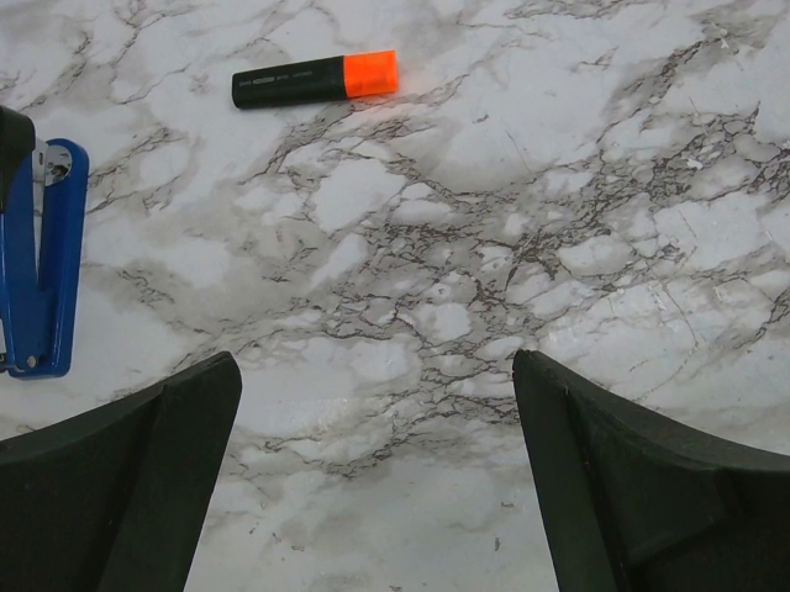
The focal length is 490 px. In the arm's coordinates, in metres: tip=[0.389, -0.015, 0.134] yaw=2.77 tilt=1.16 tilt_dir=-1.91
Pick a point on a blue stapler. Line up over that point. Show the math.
Blue stapler: pixel (42, 173)
Spot straight below the gripper: (402, 397)
Offset right in the picture ≈ -0.214 m
Offset up in the picture ≈ 0.133 m
Picture right, in the arm's axes = (cos(yaw), sin(yaw)) = (cos(2.77), sin(2.77)) = (-0.932, 0.363)
Picture up, in the arm's axes = (-sin(yaw), cos(yaw)) = (-0.363, -0.932)
Move = offset right · picture right + offset up · picture up = -0.214 · (-0.932, 0.363) + 0.133 · (-0.363, -0.932) = (0.151, -0.202) m
New position = tip + move = (0.389, -0.015) + (0.151, -0.202) = (0.540, -0.217) m
Length of the move = √(0.151² + (-0.202)²) = 0.252 m
Already lined up (within 0.02 m)? 0.252 ≥ 0.02, so no
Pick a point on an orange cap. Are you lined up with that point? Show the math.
Orange cap: pixel (368, 73)
Spot straight below the gripper: (402, 397)
Offset right in the picture ≈ -0.017 m
Offset up in the picture ≈ 0.193 m
Picture right, in the arm's axes = (cos(yaw), sin(yaw)) = (cos(2.77), sin(2.77)) = (-0.932, 0.363)
Picture up, in the arm's axes = (-sin(yaw), cos(yaw)) = (-0.363, -0.932)
Move = offset right · picture right + offset up · picture up = -0.017 · (-0.932, 0.363) + 0.193 · (-0.363, -0.932) = (-0.054, -0.186) m
New position = tip + move = (0.389, -0.015) + (-0.054, -0.186) = (0.335, -0.201) m
Length of the move = √((-0.054)² + (-0.186)²) = 0.194 m
Lined up (within 0.02 m)? 0.194 ≥ 0.02, so no
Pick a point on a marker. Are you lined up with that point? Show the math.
Marker: pixel (343, 77)
Spot straight below the gripper: (402, 397)
Offset right in the picture ≈ -0.032 m
Offset up in the picture ≈ 0.190 m
Picture right, in the arm's axes = (cos(yaw), sin(yaw)) = (cos(2.77), sin(2.77)) = (-0.932, 0.363)
Picture up, in the arm's axes = (-sin(yaw), cos(yaw)) = (-0.363, -0.932)
Move = offset right · picture right + offset up · picture up = -0.032 · (-0.932, 0.363) + 0.190 · (-0.363, -0.932) = (-0.039, -0.189) m
New position = tip + move = (0.389, -0.015) + (-0.039, -0.189) = (0.350, -0.204) m
Length of the move = √((-0.039)² + (-0.189)²) = 0.193 m
Lined up (within 0.02 m)? 0.193 ≥ 0.02, so no
